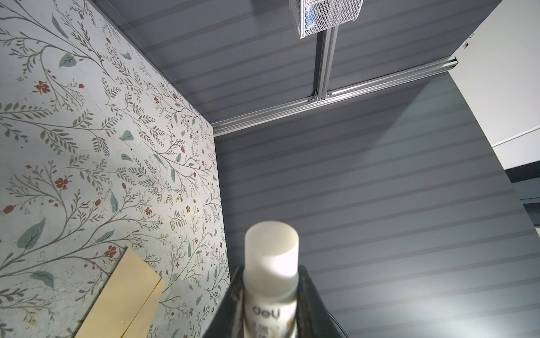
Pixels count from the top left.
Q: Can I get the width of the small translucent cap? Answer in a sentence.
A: The real-world width of the small translucent cap is close to 2.2 cm.
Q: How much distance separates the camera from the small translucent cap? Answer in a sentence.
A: The depth of the small translucent cap is 7.4 cm.
